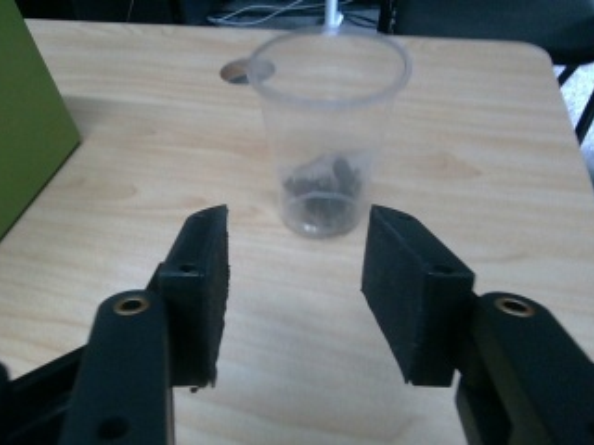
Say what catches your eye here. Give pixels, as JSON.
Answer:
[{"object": "clear plastic cup", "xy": [325, 130]}]

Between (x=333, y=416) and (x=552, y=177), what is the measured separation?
0.202 meters

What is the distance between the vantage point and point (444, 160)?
0.900ft

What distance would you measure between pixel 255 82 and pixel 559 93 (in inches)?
10.81

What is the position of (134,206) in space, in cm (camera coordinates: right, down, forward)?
(-10.4, -1.0, 24.9)

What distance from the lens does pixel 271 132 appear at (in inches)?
6.94

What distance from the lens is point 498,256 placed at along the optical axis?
223mm

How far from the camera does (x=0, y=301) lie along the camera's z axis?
0.203 metres

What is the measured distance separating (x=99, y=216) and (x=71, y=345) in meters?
0.088

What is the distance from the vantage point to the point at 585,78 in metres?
1.443

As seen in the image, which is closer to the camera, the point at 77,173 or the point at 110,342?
the point at 110,342

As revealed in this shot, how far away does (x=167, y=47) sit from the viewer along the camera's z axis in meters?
0.400

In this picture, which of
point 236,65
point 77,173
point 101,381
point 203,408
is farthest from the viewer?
point 236,65

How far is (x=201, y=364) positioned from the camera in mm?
78

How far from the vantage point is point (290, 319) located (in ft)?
0.648

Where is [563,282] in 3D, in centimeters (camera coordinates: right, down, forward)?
(13.1, 3.0, 21.2)

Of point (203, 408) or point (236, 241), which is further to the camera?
point (236, 241)

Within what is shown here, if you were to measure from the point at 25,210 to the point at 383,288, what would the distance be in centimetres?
25.1
